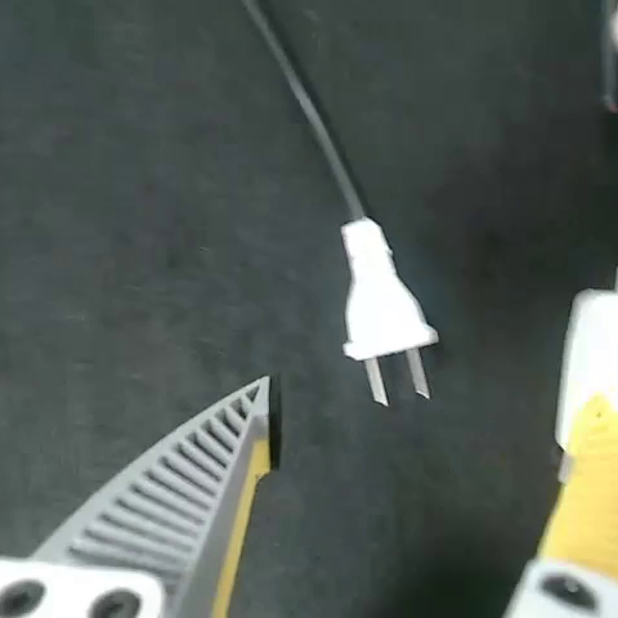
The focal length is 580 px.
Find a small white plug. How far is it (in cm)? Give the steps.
Location: (385, 316)
Edge pixels: (348, 331), (414, 296)
Span in the image = √((414 - 348)² + (331 - 296)²) = 75 px
True span ≈ 2.1 cm
Distance from the camera = focal length × true span / span in the image = 580 × 2.1 / 75 = 16.2 cm
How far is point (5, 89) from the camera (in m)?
0.18
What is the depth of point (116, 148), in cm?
17.8
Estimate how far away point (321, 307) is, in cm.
17.9
